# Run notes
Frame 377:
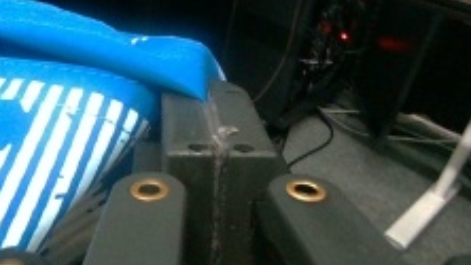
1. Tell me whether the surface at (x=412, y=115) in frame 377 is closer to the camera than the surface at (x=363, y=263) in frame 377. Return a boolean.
false
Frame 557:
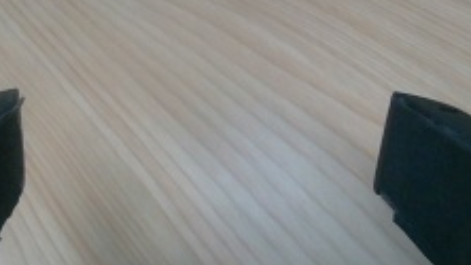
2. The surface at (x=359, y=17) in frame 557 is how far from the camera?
about 0.2 meters
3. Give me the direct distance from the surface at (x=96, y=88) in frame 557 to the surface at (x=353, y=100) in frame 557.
about 0.1 meters
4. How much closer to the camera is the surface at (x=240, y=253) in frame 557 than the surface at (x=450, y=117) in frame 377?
1.8 meters
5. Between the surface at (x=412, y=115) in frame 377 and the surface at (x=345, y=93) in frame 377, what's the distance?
about 0.3 meters
